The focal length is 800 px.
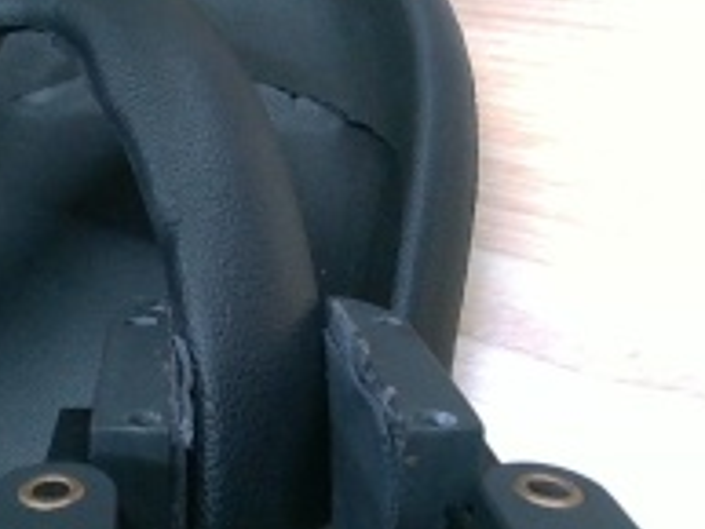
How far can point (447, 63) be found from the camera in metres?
0.17

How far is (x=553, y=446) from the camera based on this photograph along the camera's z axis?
5.65 inches

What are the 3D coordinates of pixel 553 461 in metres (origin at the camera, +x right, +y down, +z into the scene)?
(0.033, 0.034, 0.142)

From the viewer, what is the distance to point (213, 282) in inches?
3.58

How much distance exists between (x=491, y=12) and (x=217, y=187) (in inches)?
4.65

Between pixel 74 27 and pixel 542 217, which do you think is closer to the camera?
pixel 74 27

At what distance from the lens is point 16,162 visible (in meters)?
0.18

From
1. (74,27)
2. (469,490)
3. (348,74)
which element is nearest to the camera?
(469,490)

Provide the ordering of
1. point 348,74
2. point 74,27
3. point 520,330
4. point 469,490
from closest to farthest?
point 469,490 < point 74,27 < point 520,330 < point 348,74

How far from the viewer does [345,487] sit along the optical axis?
0.09 metres

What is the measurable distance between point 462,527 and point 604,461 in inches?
2.94

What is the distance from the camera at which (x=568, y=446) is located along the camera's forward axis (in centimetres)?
14.3

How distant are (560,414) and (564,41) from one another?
0.08 metres

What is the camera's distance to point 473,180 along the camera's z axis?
160mm

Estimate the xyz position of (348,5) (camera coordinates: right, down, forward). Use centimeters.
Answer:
(-0.2, -5.5, 17.8)

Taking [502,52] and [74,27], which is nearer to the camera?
[74,27]

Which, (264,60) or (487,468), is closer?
(487,468)

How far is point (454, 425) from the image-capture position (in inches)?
3.01

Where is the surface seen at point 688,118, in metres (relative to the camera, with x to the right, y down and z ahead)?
(0.064, -0.028, 0.173)

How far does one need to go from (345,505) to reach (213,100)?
52 mm

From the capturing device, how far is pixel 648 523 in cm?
13.6

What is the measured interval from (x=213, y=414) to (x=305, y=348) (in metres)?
0.01
